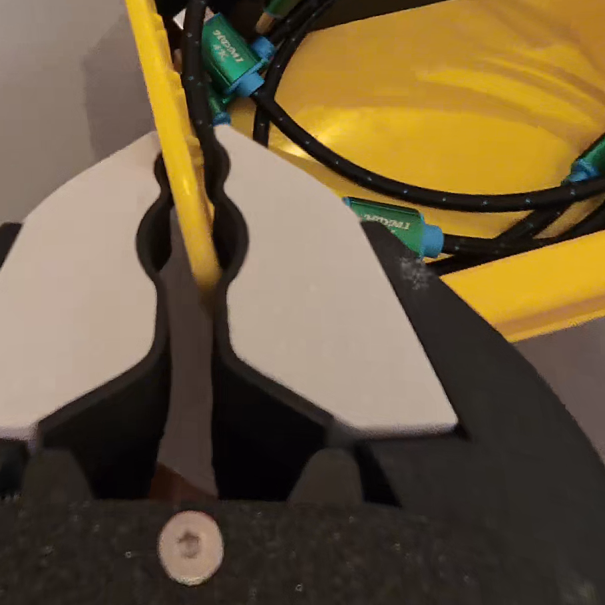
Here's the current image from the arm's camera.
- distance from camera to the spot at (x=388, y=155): 22.1 centimeters.
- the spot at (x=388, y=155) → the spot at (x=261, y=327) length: 16.1 centimeters.
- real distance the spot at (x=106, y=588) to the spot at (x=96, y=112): 26.6 centimeters.
